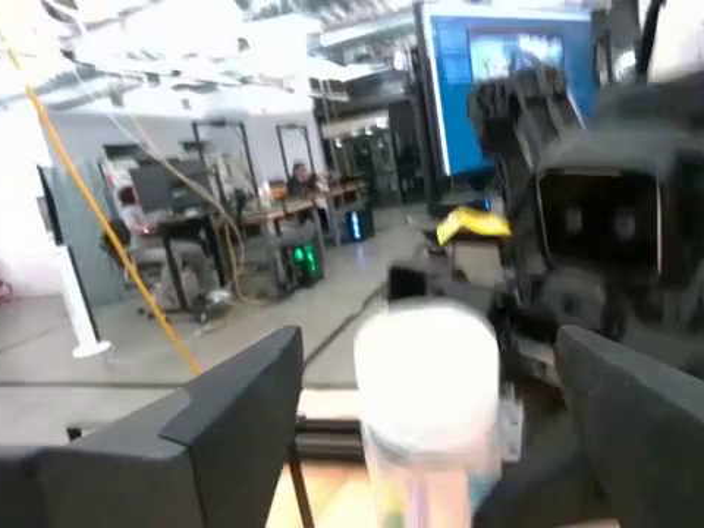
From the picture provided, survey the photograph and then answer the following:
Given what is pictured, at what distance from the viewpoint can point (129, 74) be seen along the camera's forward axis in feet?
17.595

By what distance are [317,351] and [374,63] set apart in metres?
3.832

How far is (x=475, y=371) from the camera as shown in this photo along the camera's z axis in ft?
0.335

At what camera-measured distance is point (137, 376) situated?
10.911 ft

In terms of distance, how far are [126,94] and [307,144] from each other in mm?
2071

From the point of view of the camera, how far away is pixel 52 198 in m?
5.122

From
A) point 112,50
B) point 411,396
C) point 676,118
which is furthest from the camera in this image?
point 112,50

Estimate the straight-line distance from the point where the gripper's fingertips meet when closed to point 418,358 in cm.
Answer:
0.2

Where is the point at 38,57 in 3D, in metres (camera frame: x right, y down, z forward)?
(-3.106, -2.048, 4.887)

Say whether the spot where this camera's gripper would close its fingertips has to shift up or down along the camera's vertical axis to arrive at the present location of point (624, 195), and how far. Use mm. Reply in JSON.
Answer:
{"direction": "up", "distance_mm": 44}

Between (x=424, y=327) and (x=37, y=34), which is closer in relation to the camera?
(x=424, y=327)

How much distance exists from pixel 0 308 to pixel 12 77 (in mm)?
2624

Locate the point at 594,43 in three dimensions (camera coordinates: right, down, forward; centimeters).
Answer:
(74.6, -67.8, 141.0)

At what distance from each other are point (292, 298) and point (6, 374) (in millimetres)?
2289

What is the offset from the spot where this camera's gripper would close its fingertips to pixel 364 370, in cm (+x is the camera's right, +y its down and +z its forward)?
(-1.4, 0.5, 0.3)

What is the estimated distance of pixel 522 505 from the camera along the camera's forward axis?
0.371 ft

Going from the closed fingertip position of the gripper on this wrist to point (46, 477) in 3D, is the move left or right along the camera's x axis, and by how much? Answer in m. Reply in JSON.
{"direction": "left", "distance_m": 0.041}

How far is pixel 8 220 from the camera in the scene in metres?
5.561

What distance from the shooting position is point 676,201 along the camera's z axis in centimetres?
15.2

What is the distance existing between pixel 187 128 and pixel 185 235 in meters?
1.716

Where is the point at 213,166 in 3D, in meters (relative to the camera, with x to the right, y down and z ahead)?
(-1.351, -0.955, 4.745)

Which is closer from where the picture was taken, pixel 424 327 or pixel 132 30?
pixel 424 327

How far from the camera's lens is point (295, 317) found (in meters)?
3.940

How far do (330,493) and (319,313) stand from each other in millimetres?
3419

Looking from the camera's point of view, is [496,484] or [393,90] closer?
[496,484]

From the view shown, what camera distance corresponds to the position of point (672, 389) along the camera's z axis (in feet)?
0.228

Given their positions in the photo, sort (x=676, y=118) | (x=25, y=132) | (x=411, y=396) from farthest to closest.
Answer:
(x=25, y=132), (x=676, y=118), (x=411, y=396)
